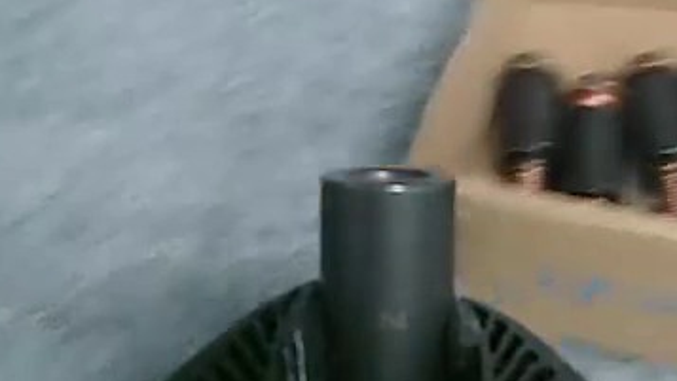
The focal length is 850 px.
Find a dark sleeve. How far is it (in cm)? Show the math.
Location: (385, 285)
Edges: (324, 306), (456, 307)
Span in the image = √((456 − 324)² + (307 − 306)²) = 132 px
Actual span ≈ 1.9 cm
Depth = focal length × actual span / span in the image = 850 × 1.9 / 132 = 12.2 cm
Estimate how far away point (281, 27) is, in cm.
32.3
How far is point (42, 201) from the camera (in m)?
0.27
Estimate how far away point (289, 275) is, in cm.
23.8
